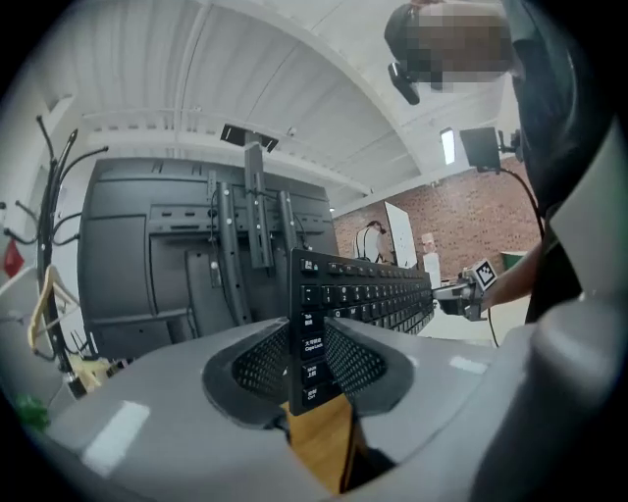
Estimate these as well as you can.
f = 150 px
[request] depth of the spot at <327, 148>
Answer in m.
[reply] Approximately 2.140 m.
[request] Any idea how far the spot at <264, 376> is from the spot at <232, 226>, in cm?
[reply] I get 39.8 cm.
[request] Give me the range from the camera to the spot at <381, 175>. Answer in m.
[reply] It's about 3.211 m away.
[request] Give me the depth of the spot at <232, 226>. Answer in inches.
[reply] It's about 15.3 in away.
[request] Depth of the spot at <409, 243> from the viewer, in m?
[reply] 1.938 m, roughly.
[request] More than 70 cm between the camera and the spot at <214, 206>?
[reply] no
